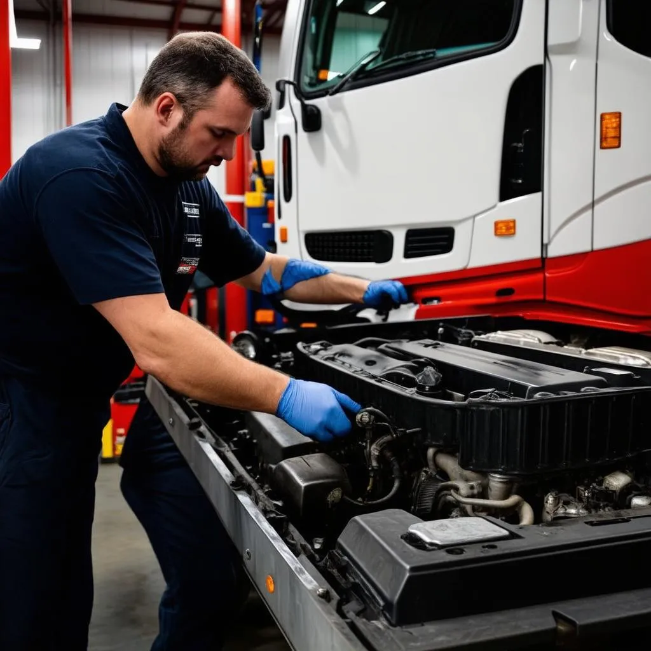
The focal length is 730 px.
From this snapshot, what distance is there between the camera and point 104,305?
1.55 metres

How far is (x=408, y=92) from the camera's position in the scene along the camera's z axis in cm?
274

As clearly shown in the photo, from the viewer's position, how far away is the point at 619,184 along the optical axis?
2.32m

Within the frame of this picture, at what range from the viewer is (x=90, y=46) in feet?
30.8

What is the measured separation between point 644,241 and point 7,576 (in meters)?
2.05

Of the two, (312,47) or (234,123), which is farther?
(312,47)

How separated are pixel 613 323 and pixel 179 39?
5.15ft

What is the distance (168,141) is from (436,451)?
3.12 ft

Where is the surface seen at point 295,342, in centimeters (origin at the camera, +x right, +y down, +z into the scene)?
(-11, 6, 271)

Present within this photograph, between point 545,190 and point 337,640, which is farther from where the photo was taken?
point 545,190

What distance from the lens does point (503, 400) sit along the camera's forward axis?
1.31 m

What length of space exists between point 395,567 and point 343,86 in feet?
7.76

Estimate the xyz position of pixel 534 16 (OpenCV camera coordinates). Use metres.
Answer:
(0.69, -1.03, 2.41)

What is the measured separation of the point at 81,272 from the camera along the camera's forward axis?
153 cm

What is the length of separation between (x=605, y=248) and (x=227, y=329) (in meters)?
4.86

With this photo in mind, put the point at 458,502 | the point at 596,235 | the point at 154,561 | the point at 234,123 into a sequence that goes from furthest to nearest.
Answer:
1. the point at 154,561
2. the point at 596,235
3. the point at 234,123
4. the point at 458,502

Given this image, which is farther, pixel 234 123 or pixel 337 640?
pixel 234 123

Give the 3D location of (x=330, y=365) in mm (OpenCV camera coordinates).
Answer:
(13, 107, 1926)

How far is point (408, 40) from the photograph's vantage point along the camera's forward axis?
2965 millimetres

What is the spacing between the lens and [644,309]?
2.31 metres

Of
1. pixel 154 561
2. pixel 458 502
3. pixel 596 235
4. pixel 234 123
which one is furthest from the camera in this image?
pixel 154 561

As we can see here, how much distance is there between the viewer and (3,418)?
1.83 metres

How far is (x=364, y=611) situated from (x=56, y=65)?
969cm
